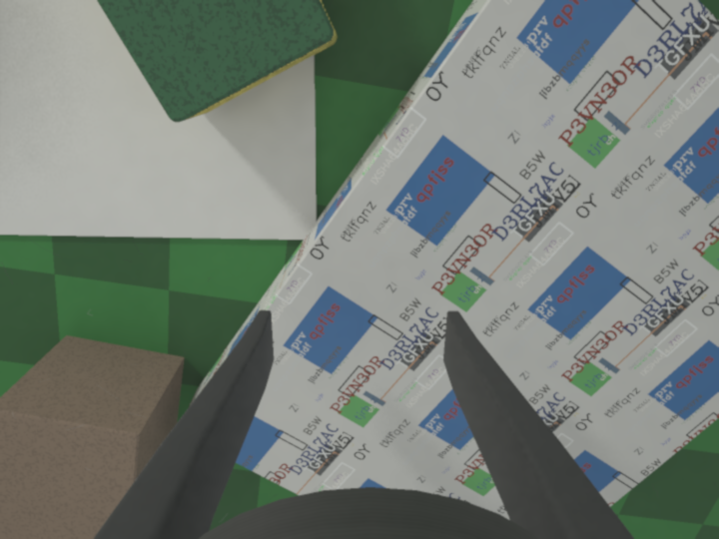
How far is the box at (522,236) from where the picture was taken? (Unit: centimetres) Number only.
18.9

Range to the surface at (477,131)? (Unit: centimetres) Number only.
17.4

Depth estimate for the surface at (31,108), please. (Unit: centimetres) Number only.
20.1

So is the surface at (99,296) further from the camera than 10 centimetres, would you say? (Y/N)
Y

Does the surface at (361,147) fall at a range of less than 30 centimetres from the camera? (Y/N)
Y

